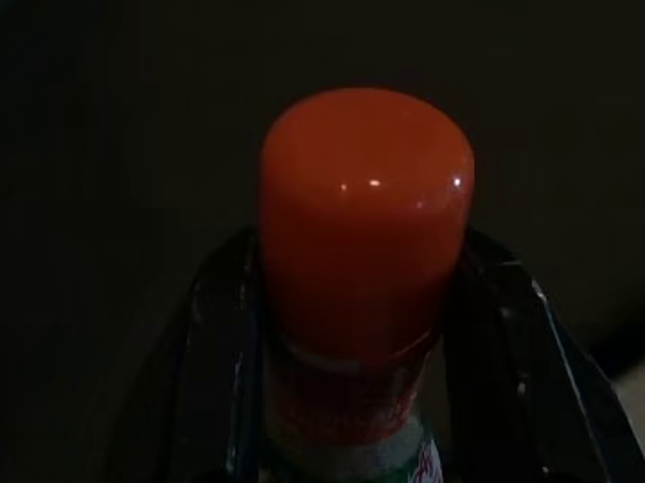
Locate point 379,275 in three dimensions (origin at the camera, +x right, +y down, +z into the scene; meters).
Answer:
(0.006, 0.004, 0.083)

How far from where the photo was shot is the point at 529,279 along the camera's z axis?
3.31 inches

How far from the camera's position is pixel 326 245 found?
0.082m

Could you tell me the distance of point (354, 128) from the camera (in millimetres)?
85

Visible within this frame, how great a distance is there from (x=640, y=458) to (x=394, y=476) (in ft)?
0.139

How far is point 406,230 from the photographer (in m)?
0.080

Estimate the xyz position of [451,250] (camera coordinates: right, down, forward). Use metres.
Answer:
(0.015, 0.001, 0.086)

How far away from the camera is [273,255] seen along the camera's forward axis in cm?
8.8

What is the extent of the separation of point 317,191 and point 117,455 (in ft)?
0.109

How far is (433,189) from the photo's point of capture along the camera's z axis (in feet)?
0.264

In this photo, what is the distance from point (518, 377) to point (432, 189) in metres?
0.021

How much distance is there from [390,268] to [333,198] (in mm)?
11

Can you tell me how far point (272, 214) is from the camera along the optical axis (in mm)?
85

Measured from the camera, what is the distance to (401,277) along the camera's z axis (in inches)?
3.30

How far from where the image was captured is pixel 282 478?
0.107 metres

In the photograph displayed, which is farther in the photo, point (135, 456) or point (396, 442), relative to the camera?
point (396, 442)

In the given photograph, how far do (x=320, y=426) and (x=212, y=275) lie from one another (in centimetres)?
2.8

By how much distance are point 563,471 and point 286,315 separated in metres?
0.037

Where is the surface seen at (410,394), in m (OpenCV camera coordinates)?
(0.012, 0.020, 0.101)
